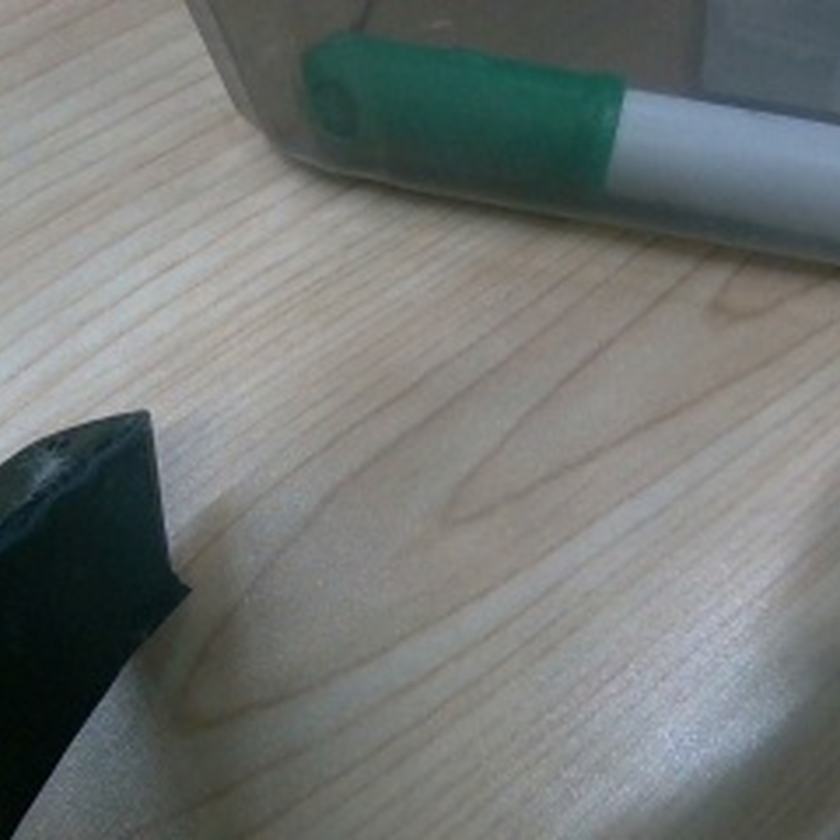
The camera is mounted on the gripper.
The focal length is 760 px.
### length the green cap at pixel (442, 117) please
A. 0.042 m
B. 0.060 m
A

### how far away is the green cap at pixel (442, 117) from the camera in this shot
A. 0.203 m
B. 0.103 m
B

### I'd like to know the width of the green cap at pixel (442, 117). (Unit: m)
0.020 m

